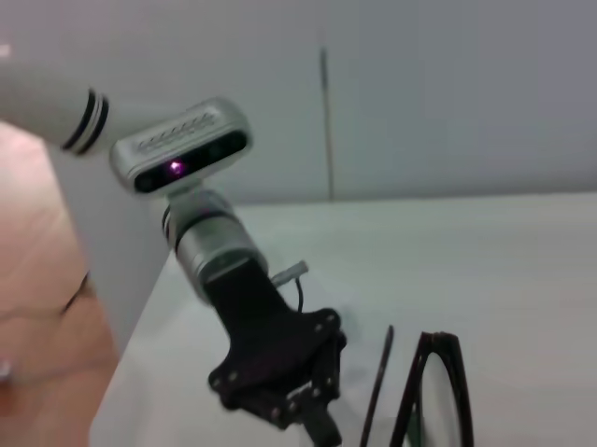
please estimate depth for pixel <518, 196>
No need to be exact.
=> That's 77 centimetres.
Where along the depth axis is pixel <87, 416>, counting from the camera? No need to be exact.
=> Approximately 116 centimetres.
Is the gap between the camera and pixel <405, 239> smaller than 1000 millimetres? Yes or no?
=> Yes.
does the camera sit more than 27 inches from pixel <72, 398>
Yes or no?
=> Yes.
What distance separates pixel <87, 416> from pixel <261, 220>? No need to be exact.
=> Around 70 centimetres, point to point.
